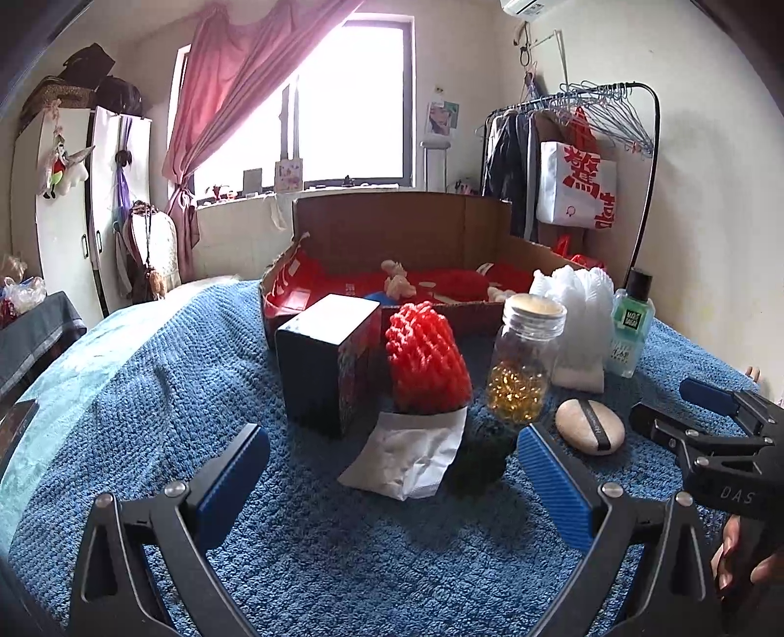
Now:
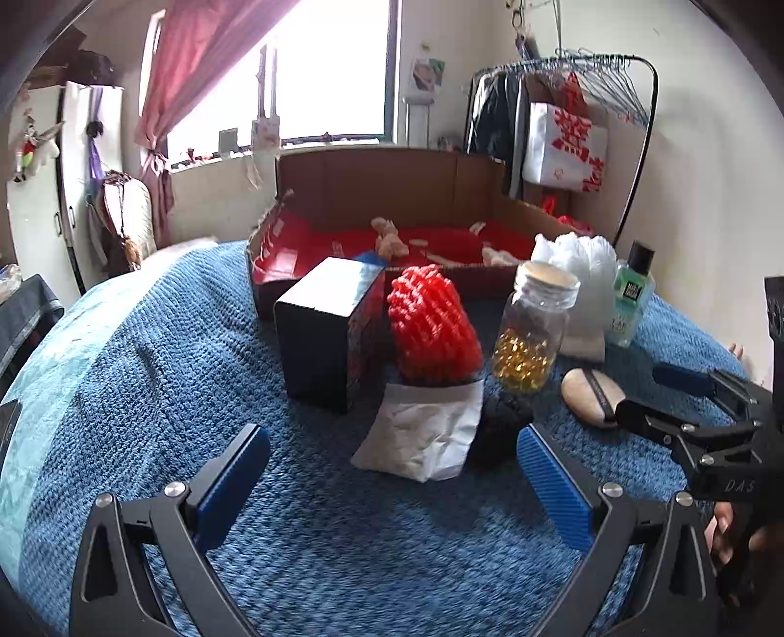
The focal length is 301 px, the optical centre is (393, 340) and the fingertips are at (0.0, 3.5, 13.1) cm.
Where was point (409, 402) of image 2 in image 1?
[399, 428]
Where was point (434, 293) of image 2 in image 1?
[426, 327]
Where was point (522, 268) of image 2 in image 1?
[509, 300]
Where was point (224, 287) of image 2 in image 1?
[240, 321]
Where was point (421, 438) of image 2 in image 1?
[405, 460]
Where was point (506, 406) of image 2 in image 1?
[487, 431]
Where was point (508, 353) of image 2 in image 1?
[499, 384]
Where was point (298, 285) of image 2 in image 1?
[298, 317]
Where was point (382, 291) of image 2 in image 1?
[379, 326]
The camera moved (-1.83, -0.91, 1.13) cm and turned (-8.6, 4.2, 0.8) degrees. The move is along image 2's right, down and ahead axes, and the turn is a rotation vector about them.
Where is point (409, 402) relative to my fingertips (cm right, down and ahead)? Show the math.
Same point in image 1: (399, 428)
Lens distortion: small
With the camera's turn undone = (399, 428) rotated by (8.6, -4.2, -0.8) degrees = (378, 381)
Shift in x = 378 - 409 = -31 px
Pixels from centre = 378 - 393 = -15 px
Depth = (focal length * move right - pixels from centre * move ahead) / shift = (301 * (-1.83) - (-15) * 1.13) / (-31) = (-550.83 - (-16.95)) / (-31) = -533.88 / (-31) = 17.2 cm
Right of the camera = (x - centre x) * depth / focal length = (409 - 393) * 17.2 / 301 = 0.9 cm
Down from the camera = (y - centre y) * depth / focal length = (402 - 340) * 17.2 / 301 = 3.5 cm
From the fingertips = (right, down, depth) - fingertips = (0.9, 3.5, 17.2) - (0.0, 3.5, 13.1) = (0.9, 0.0, 4.1) cm
Is that point where the fingertips would close? no
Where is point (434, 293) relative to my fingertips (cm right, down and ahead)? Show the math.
Same point in image 1: (426, 327)
Lens distortion: small
With the camera's turn undone = (426, 327) rotated by (8.6, -4.2, -0.8) degrees = (404, 281)
Shift in x = 404 - 434 = -30 px
Pixels from centre = 404 - 393 = 11 px
Depth = (focal length * move right - pixels from centre * move ahead) / shift = (301 * (-1.83) - 11 * 1.13) / (-30) = (-550.83 - 12.43) / (-30) = -563.26 / (-30) = 18.8 cm
Right of the camera = (x - centre x) * depth / focal length = (434 - 393) * 18.8 / 301 = 2.6 cm
Down from the camera = (y - centre y) * depth / focal length = (293 - 340) * 18.8 / 301 = -2.9 cm
From the fingertips = (right, down, depth) - fingertips = (2.6, -2.9, 18.8) - (0.0, 3.5, 13.1) = (2.6, -6.4, 5.7) cm
Is that point where the fingertips would close? no
